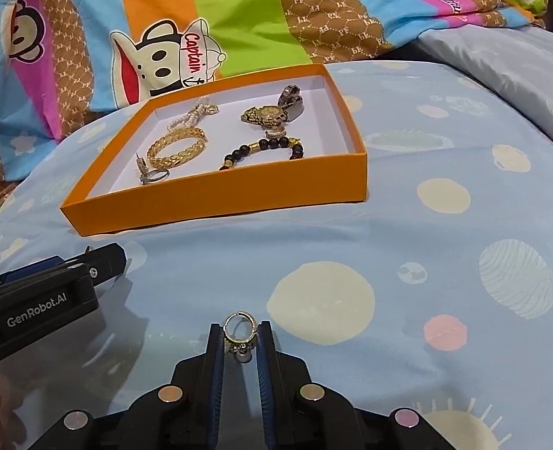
* **closest to lens, the point at <59, 412> or the point at <49, 148>:** The point at <59, 412>.
* **closest to lens, the point at <266, 363> or the point at <309, 345>:** The point at <266, 363>.
* **closest to lens, the point at <373, 309> or the point at <237, 426>:** The point at <237, 426>.
* **the point at <353, 374> depth value:** 0.107 m.
* **the point at <237, 426> distance from the point at <59, 412>:** 0.098 m.
* **distance the point at <353, 374> to the point at <309, 345>:** 0.023 m.
